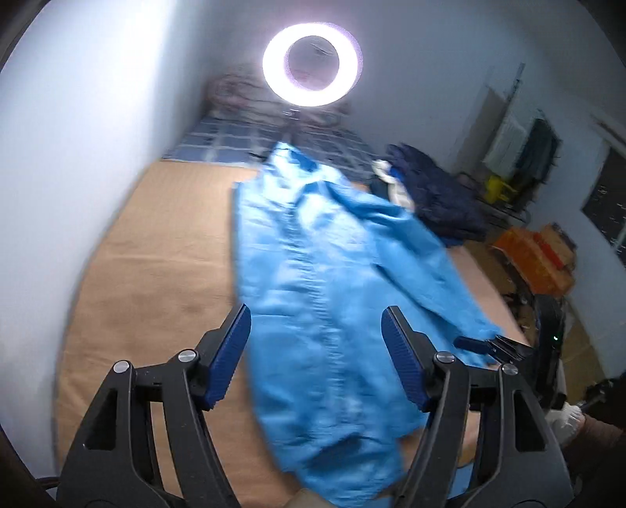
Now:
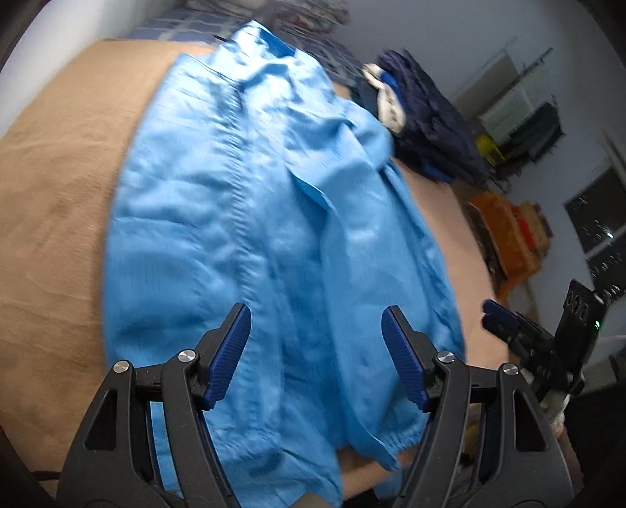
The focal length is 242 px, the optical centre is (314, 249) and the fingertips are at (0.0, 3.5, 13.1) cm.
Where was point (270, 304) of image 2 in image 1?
[347, 354]
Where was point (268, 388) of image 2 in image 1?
[350, 400]
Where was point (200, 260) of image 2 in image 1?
[301, 335]
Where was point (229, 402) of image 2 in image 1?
[328, 408]
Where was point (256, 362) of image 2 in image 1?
[343, 386]
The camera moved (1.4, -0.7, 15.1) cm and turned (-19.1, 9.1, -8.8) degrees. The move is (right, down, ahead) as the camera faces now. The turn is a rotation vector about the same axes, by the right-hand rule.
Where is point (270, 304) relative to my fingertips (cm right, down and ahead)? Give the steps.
Match in image 1: (347, 354)
Lens distortion: too large to triangulate
Depth ~ 18.3 cm
Right of the camera ~ -3.5 cm
Down from the camera ~ 4.4 cm
From the fingertips = (right, down, depth) - fingertips = (-3.5, 4.4, 18.3) - (0.0, 3.5, 13.1) = (-3.5, 0.9, 5.2) cm
Is that point where the fingertips would close? no
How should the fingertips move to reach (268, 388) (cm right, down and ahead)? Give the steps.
Match in image 1: (350, 400)
Lens distortion: too large to triangulate
Depth ~ 15.5 cm
Right of the camera ~ -3.5 cm
Down from the camera ~ 10.4 cm
From the fingertips = (right, down, depth) - fingertips = (-3.5, 10.4, 15.5) - (0.0, 3.5, 13.1) = (-3.5, 6.9, 2.4) cm
Is that point where the fingertips would close? no
